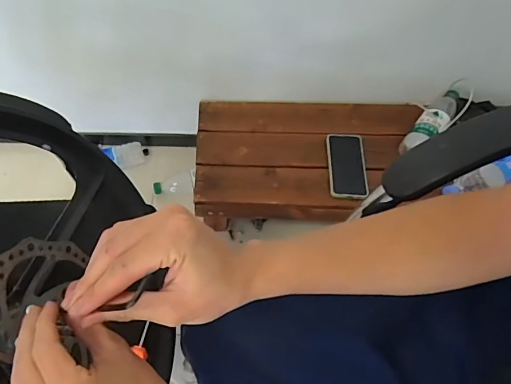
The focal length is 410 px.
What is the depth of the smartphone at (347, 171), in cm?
91.5
